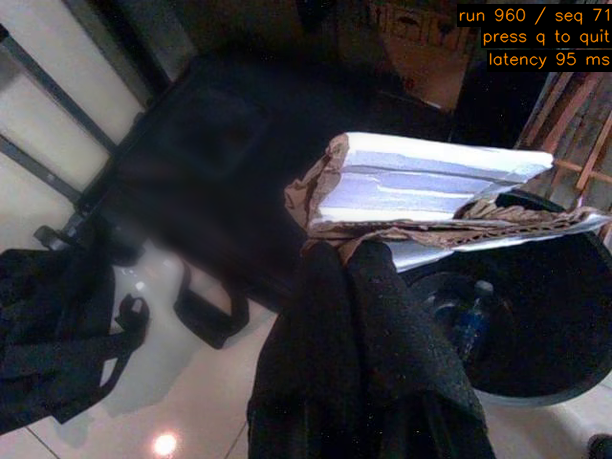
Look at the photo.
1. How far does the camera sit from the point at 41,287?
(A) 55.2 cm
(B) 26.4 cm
A
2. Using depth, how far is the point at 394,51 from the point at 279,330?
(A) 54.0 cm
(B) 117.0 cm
A
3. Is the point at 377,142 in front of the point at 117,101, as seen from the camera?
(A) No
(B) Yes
B
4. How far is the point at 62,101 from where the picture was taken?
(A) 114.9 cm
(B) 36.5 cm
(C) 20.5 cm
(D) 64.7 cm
D
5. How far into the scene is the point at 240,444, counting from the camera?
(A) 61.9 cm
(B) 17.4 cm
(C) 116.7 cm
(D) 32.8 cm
A
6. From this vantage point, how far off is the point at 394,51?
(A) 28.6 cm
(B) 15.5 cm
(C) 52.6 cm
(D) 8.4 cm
C
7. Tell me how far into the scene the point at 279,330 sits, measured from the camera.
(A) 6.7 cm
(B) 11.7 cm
A
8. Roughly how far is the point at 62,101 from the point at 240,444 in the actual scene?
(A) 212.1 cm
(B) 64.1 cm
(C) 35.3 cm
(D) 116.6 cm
B
